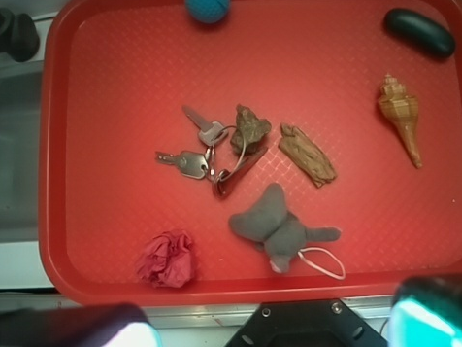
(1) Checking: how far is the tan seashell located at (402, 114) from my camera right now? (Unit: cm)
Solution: ~27.1 centimetres
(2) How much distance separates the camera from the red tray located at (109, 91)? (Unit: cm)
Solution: ~28.7 centimetres
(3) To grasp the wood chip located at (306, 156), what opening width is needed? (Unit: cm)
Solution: ~2.5 centimetres
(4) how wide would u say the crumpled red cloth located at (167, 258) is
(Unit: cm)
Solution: ~4.3 centimetres
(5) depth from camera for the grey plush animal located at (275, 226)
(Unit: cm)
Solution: ~25.7 centimetres
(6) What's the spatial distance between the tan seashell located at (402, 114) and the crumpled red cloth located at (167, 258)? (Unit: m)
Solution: ~0.231 metres
